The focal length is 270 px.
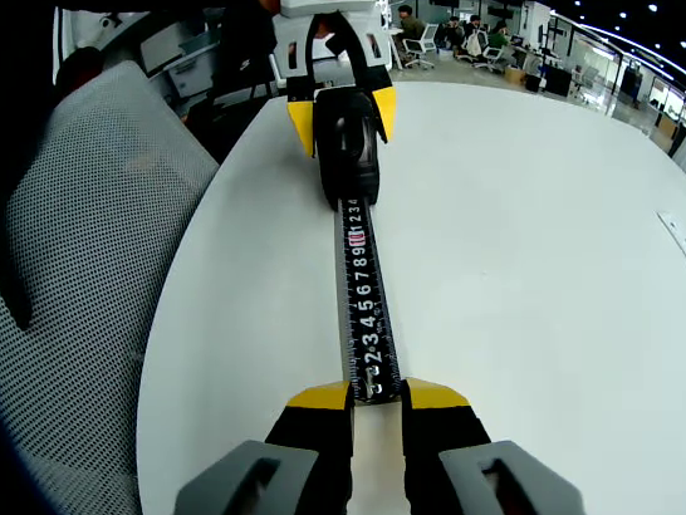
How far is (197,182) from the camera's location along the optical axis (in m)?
0.276

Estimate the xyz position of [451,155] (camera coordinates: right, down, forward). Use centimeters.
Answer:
(11.5, -11.1, 25.4)

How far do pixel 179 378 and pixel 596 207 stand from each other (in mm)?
400

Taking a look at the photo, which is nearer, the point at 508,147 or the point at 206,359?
the point at 206,359

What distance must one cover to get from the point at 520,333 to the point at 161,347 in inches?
9.37

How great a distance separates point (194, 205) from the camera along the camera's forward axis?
26.9cm

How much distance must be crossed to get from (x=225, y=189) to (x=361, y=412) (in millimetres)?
249

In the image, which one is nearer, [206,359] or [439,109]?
[206,359]

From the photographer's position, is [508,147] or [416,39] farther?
[416,39]

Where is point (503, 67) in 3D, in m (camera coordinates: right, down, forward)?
(2.589, -3.249, 3.010)

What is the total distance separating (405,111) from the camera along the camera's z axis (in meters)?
0.344

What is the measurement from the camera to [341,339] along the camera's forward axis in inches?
5.68

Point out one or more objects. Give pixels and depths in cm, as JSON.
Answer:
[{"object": "case", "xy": [344, 137], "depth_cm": 17.5}, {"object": "numbered blade", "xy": [368, 289], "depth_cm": 14.7}]

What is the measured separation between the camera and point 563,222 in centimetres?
17.6

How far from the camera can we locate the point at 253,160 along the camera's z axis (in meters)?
0.295

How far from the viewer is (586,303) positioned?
0.417ft

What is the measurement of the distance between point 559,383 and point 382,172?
22.5cm

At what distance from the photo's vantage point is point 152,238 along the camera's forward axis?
0.696 feet
